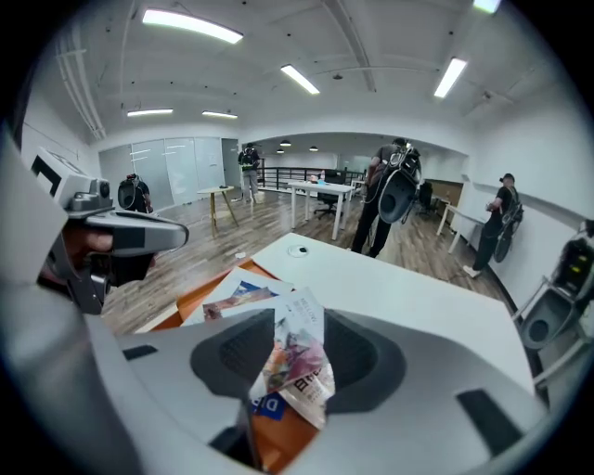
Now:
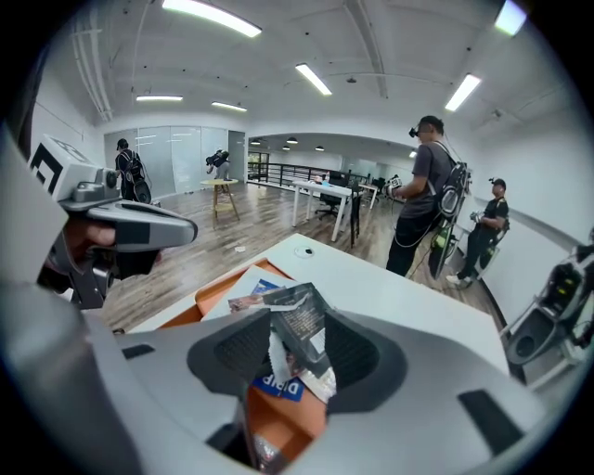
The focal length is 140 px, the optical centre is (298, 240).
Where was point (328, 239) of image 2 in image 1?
[328, 238]
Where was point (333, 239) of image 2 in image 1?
[334, 238]
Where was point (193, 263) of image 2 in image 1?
[195, 272]
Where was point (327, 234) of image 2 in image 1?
[327, 233]
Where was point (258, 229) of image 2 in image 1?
[257, 234]
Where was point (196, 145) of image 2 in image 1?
[190, 155]
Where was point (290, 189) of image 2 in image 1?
[288, 192]
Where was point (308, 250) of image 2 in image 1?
[302, 249]
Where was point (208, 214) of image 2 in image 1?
[207, 223]
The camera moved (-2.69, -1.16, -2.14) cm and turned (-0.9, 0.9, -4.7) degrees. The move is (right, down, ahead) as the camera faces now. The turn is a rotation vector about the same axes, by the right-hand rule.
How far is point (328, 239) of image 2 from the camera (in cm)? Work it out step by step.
Same point in image 1: (328, 238)
Lens distortion: small
With the camera's turn undone = (328, 238) rotated by (0.9, -0.9, 4.7) degrees = (326, 238)
Shift in x = 326 - 328 = -2 px, too small to triangulate
Depth ≈ 209.7 cm
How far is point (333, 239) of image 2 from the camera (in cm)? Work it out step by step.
Same point in image 1: (334, 238)
Lens distortion: small
With the camera's turn undone = (334, 238) rotated by (0.9, -0.9, 4.7) degrees = (332, 239)
Shift in x = 332 - 333 = -1 px, too small to triangulate
Depth ≈ 204.8 cm
